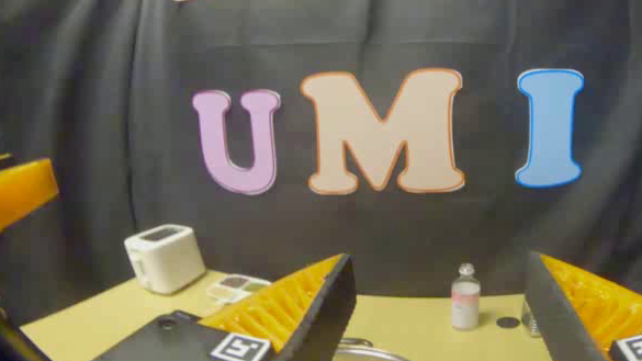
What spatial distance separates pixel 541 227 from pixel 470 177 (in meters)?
0.26

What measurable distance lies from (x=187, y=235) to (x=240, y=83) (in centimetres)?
50.6

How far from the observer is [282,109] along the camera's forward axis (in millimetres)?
850

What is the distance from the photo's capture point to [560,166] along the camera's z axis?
28.02 inches

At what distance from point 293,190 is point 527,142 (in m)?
0.59

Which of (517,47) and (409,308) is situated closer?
(517,47)

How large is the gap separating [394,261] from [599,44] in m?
0.84

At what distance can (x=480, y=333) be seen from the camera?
728 mm

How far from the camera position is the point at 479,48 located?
70.2 centimetres

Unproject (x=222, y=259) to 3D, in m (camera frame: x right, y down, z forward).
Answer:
(-0.309, 0.271, 1.015)

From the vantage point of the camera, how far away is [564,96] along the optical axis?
0.66 meters

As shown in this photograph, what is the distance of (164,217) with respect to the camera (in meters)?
1.04

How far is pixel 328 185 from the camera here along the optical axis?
868mm

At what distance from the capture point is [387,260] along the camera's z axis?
2.984 ft

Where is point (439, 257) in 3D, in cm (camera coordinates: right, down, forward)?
(29.5, 23.9, 87.6)

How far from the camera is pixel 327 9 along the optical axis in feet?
2.51

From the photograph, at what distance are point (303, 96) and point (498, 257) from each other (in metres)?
0.69

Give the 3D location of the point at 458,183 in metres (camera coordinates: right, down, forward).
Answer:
(0.329, 0.015, 0.807)

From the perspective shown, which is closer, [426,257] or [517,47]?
[517,47]

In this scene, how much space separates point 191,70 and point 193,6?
0.678 ft

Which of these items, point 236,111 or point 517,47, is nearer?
point 517,47
